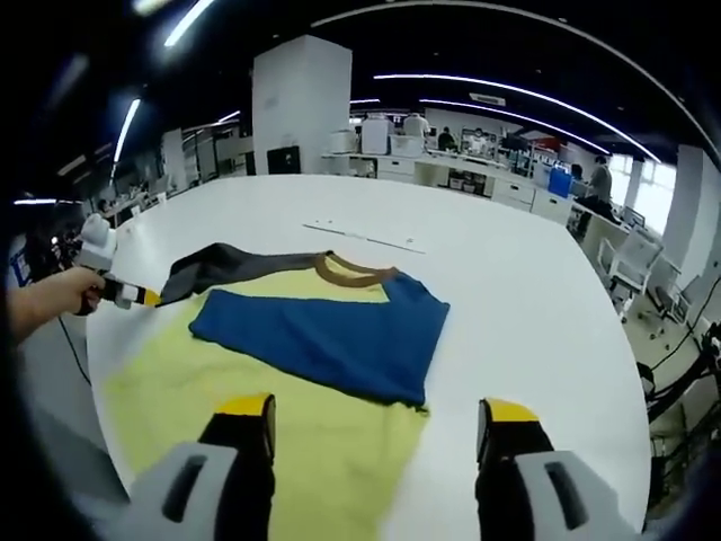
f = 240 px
What's the distance from my viewpoint to the spot at pixel (225, 396)?
Answer:
0.187 meters
what is distance of the white table seen at (530, 306) to the camera
Answer:
0.315 meters
Estimate depth: the folded blue sleeve seen at (327, 333).
Answer:
0.261 meters
What's the depth to the garment seen at (282, 383)?
Answer:
0.208 meters
